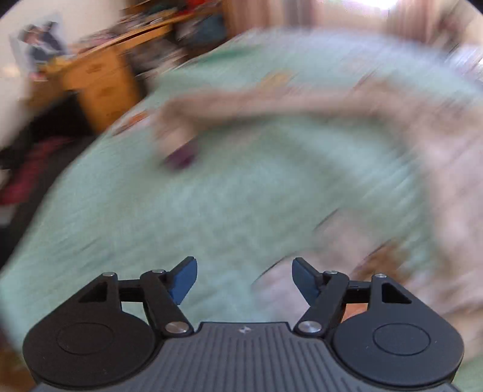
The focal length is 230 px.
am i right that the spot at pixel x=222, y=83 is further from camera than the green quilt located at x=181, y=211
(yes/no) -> yes
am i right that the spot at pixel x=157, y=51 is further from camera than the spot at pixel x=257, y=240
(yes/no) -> yes
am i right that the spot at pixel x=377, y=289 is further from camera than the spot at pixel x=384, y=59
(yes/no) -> no
